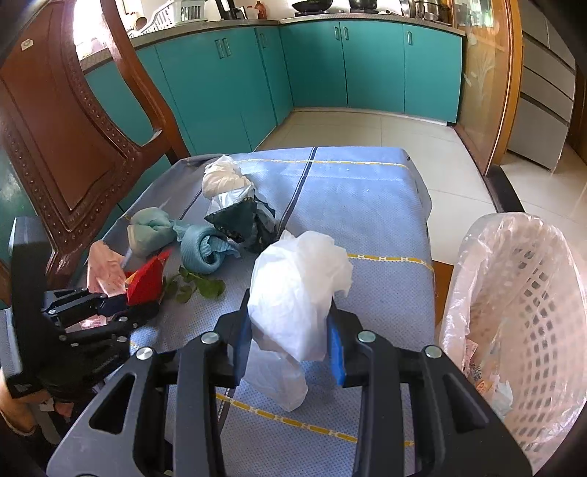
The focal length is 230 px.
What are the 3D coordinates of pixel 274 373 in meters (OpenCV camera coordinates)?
(-0.009, 0.078, 0.113)

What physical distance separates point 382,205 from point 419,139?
4.163ft

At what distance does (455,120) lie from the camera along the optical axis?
3.793 ft

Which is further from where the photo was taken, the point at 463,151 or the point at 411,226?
the point at 463,151

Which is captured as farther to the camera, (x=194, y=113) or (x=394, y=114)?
(x=394, y=114)

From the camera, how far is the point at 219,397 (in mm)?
141

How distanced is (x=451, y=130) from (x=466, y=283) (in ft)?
5.550

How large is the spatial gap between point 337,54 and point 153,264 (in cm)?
163.4

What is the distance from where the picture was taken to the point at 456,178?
875 mm

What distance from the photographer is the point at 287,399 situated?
0.116 metres

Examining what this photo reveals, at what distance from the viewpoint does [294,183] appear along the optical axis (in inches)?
11.59

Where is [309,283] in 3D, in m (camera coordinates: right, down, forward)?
(0.007, 0.018, 0.090)

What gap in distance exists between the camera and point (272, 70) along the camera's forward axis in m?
1.130

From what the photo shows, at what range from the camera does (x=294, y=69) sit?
1.294 metres

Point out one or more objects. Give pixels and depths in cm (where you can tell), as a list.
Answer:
- carved wooden chair [62,146]
- blue cloth [360,205]: 24.5 cm
- white plastic bag [297,289]: 8.9 cm
- white lattice trash basket [531,312]

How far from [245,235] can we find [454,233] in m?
0.830

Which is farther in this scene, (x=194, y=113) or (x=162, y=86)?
(x=194, y=113)

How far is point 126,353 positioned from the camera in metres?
0.110
